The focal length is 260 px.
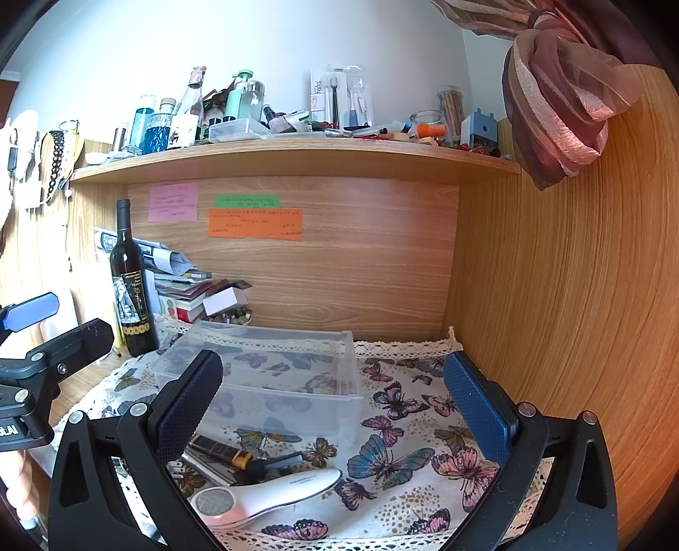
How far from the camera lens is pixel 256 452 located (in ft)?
0.787

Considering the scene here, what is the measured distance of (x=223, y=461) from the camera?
21.0 cm

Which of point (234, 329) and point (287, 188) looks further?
point (287, 188)

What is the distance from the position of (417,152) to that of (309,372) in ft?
1.176

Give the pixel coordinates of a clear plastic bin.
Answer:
(272, 373)

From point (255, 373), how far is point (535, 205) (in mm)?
471

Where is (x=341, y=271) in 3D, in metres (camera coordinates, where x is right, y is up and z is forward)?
(0.018, 0.019, 0.528)

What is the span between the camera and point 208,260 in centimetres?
53.0

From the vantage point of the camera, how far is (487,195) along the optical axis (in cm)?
35.9

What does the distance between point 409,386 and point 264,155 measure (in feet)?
1.286

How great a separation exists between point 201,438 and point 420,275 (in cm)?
48.0

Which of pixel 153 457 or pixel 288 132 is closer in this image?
pixel 153 457

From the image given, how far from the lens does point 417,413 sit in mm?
312

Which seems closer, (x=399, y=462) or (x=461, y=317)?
(x=399, y=462)

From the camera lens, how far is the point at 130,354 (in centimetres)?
38.4

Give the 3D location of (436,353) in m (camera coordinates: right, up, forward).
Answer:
(0.196, -0.138, 0.456)

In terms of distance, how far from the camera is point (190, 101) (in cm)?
29.8

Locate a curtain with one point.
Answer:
[560, 98]

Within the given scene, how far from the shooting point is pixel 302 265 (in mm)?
528
